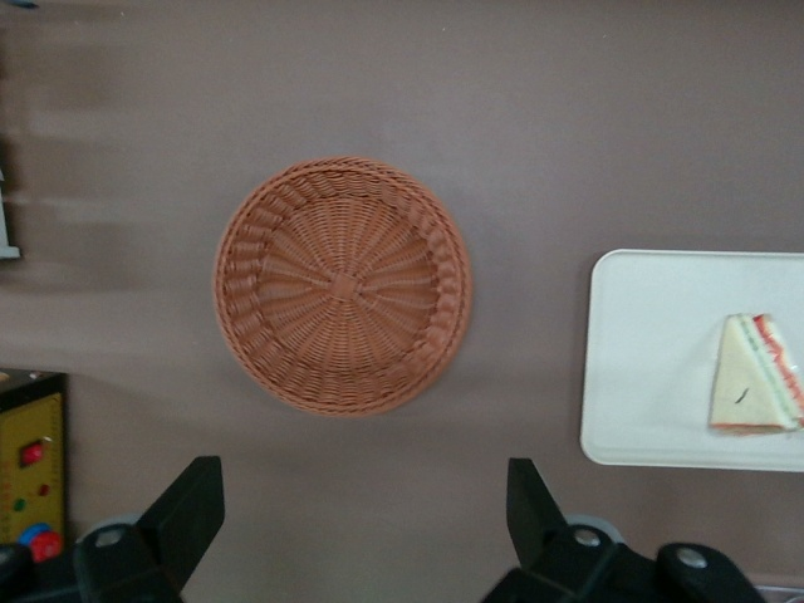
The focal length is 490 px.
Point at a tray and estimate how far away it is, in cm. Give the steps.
Location: (660, 304)
Edges: (691, 467), (697, 252)
Size in the image = √((697 − 691)² + (467 − 252)²) = 215 px
True size ≈ 26.6 cm
Depth = focal length × true size / size in the image = 490 × 26.6 / 215 = 60.6 cm
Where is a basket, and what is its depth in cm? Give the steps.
Location: (344, 279)
Edges: (342, 157), (342, 415)
Size in the image = 415 − 157 = 258 px
True size ≈ 29.1 cm
Depth = focal length × true size / size in the image = 490 × 29.1 / 258 = 55.3 cm
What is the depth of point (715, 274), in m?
0.58
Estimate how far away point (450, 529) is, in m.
0.63
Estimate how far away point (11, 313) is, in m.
0.63
